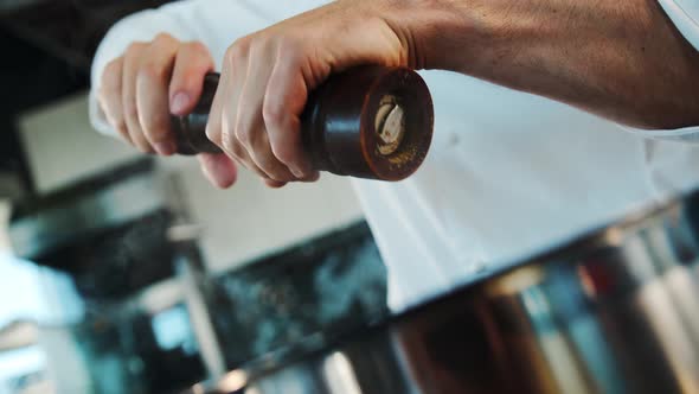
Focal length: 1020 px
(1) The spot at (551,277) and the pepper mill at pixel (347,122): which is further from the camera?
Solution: The spot at (551,277)
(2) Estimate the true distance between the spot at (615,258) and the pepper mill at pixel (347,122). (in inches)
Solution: Approx. 11.2 in
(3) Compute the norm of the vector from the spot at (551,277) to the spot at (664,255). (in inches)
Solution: Approx. 3.7 in
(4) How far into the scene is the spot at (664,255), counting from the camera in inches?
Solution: Approx. 31.2 in
